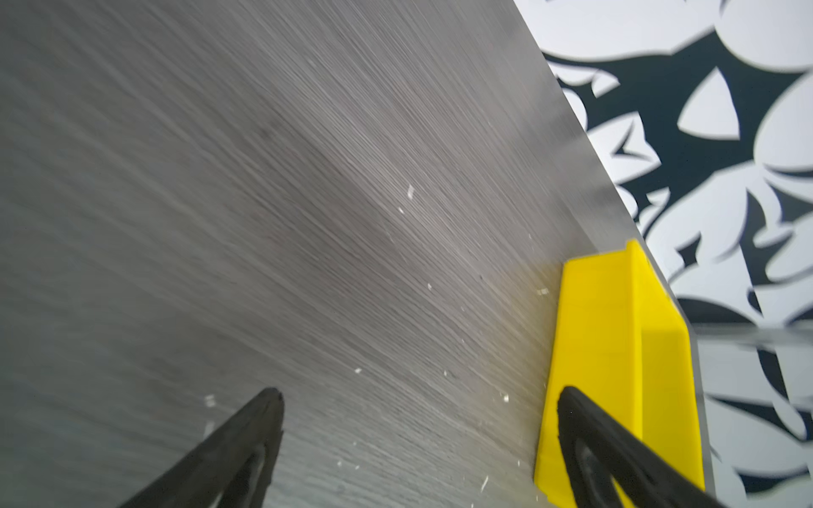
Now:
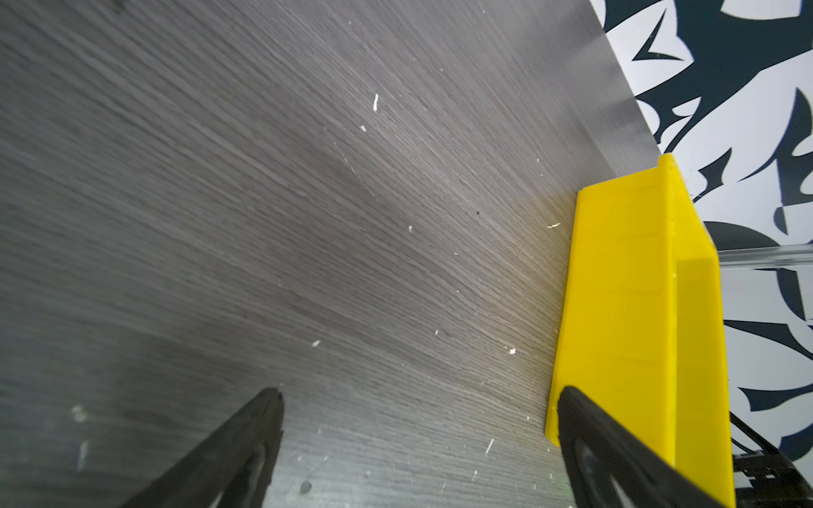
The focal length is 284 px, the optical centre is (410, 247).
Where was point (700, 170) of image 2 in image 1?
[676, 250]
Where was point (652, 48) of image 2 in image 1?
[625, 148]
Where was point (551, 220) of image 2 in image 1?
[541, 287]
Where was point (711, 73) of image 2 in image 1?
[674, 171]
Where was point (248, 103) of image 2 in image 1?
[329, 193]
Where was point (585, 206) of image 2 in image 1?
[569, 276]
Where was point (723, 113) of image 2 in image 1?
[689, 203]
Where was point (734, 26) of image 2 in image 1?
[690, 139]
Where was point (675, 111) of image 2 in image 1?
[648, 196]
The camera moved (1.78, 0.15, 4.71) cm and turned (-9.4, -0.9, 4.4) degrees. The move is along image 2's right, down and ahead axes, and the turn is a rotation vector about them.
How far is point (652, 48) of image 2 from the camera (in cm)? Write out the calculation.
In image 1: (625, 148)
Lens distortion: small, but non-square pixels can throw off triangulation
Estimated depth ≈ 42.8 cm
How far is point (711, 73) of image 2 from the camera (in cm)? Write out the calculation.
In image 1: (674, 171)
Lens distortion: small, but non-square pixels can throw off triangulation
Estimated depth ≈ 42.9 cm
